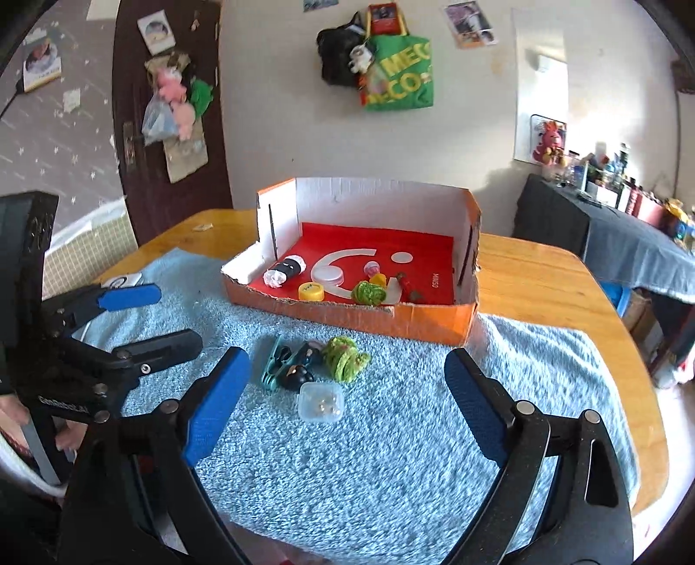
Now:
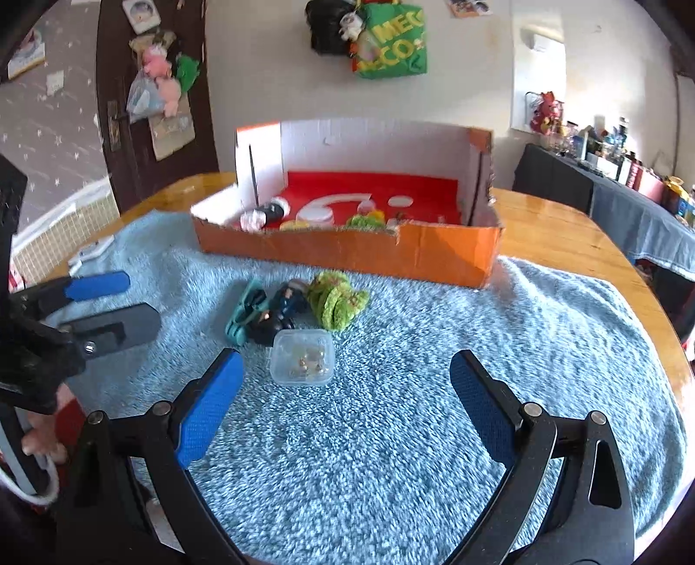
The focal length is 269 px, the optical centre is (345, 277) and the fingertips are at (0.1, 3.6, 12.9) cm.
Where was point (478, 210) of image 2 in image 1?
[465, 277]
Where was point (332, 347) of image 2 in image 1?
[341, 394]
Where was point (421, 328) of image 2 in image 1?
[408, 380]
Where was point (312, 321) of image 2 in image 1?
[327, 374]
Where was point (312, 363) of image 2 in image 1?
[327, 406]
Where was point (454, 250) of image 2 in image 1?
[437, 321]
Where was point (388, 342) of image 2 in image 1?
[382, 391]
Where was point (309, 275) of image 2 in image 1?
[324, 333]
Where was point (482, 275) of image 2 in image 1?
[460, 337]
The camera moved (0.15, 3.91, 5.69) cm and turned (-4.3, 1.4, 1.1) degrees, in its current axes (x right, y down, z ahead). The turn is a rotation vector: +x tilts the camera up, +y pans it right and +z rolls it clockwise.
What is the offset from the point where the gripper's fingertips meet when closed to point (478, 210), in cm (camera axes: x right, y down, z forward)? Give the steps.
Same point in image 1: (465, 277)
Lens distortion: too large to triangulate
Depth ≈ 24.6 cm
Right of the camera ≈ 13.6 cm
Down from the camera ≈ -6.9 cm
Offset = (right, down, depth) - fingertips = (13.6, -6.9, 24.6) - (0.1, 3.6, 12.9) = (13.5, -10.5, 11.7) cm
Between the fingers? no
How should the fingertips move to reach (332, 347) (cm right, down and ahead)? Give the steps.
Same point in image 1: (341, 394)
Lens distortion: too large to triangulate
Depth ≈ 14.3 cm
Right of the camera = (x - centre x) × depth / focal length = (332 - 345) × 14.3 / 269 = -0.7 cm
Down from the camera = (y - centre y) × depth / focal length = (347 - 277) × 14.3 / 269 = 3.7 cm
Offset = (right, down, depth) - fingertips = (-0.7, 3.7, 14.3) - (0.1, 3.6, 12.9) = (-0.8, 0.1, 1.4) cm
Between the fingers? maybe
